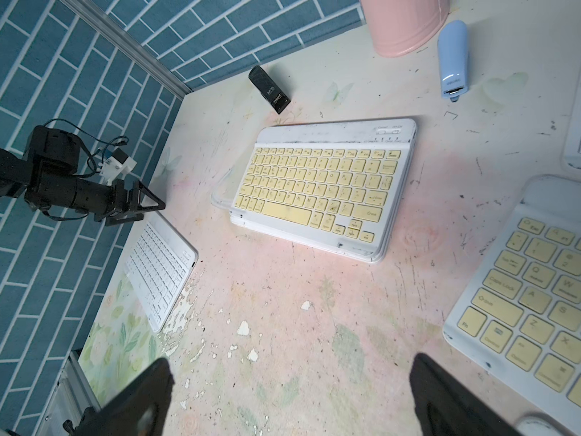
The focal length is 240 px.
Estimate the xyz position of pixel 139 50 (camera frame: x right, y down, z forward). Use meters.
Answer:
(-0.393, -0.403, 0.637)

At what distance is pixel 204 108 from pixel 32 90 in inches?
13.46

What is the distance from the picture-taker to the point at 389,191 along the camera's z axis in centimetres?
26.1

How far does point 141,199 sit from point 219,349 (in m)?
0.370

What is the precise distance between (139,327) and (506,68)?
0.647 meters

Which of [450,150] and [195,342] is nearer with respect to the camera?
[450,150]

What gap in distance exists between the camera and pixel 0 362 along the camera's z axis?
50.1cm

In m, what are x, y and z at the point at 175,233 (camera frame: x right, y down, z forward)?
(-0.238, 0.031, 0.501)

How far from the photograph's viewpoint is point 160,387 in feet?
0.274

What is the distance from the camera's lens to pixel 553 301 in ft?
0.593

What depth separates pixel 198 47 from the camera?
582 mm

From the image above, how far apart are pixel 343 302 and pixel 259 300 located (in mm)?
119

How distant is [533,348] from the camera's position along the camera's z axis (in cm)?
17.7

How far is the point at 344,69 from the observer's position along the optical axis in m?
0.387

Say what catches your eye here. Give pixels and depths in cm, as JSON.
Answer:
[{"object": "blue stick", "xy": [454, 56], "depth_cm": 25.2}, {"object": "black stapler", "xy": [269, 88], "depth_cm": 42.2}, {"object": "white-keyed keypad", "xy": [159, 272], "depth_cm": 48.7}]

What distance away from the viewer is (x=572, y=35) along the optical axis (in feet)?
0.767

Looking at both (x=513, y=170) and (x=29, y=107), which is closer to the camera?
(x=513, y=170)

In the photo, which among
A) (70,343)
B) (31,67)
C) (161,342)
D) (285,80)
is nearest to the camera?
(161,342)
